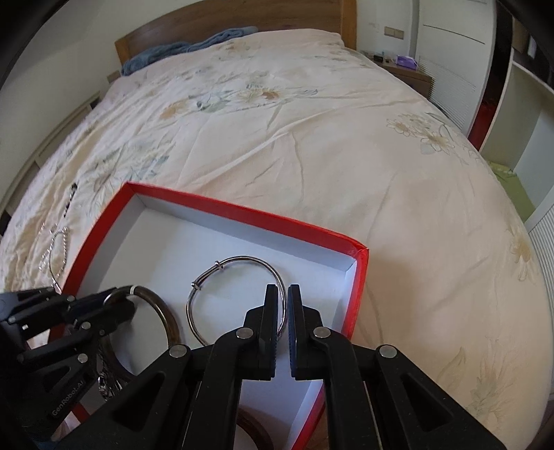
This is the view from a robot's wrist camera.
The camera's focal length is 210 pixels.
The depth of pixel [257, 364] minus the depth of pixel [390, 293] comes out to -5 cm.
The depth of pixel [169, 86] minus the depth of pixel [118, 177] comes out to 27 cm.
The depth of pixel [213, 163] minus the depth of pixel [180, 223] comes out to 3 cm.
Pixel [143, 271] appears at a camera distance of 15 cm.
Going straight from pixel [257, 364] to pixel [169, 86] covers 76 cm.
